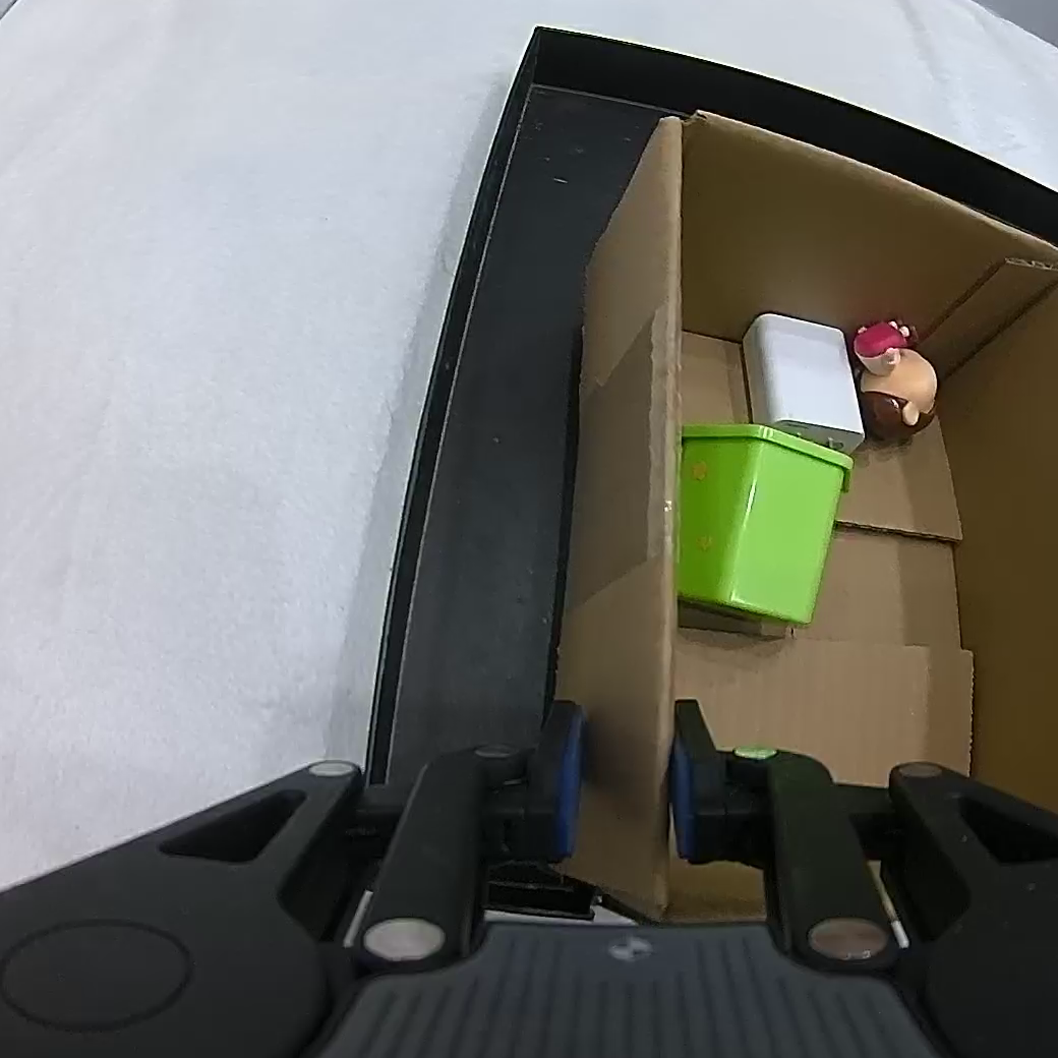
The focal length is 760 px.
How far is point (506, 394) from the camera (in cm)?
26.3
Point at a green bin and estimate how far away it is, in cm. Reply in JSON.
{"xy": [756, 489], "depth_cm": 20.4}
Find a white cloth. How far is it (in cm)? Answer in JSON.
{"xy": [123, 398], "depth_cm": 23.0}
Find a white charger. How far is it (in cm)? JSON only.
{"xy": [801, 384], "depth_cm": 25.4}
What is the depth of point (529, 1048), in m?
0.047
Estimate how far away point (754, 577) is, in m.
0.201
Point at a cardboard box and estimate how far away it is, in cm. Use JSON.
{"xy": [988, 632], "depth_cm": 25.3}
